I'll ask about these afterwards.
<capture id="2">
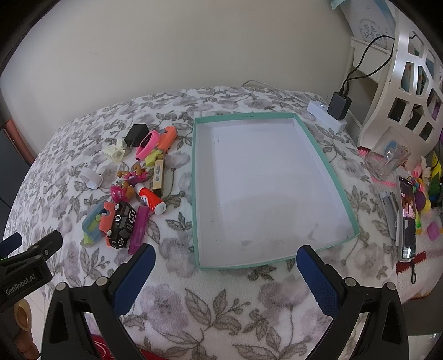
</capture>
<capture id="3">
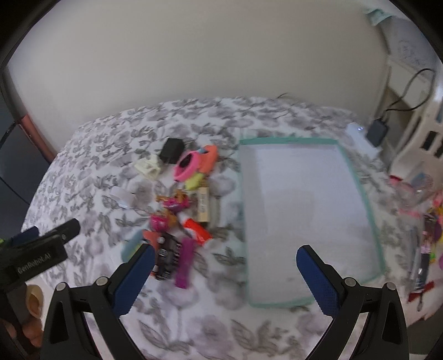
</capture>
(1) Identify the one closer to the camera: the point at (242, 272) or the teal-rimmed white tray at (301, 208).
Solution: point at (242, 272)
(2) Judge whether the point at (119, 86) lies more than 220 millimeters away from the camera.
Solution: yes
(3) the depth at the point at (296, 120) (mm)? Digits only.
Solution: 390
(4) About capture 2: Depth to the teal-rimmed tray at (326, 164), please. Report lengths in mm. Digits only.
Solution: 256
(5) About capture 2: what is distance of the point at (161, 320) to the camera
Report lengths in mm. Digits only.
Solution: 165
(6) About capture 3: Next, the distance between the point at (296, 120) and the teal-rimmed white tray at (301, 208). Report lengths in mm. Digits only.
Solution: 257
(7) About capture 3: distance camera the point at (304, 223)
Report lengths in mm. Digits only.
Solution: 252
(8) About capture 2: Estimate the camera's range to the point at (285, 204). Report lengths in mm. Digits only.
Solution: 246
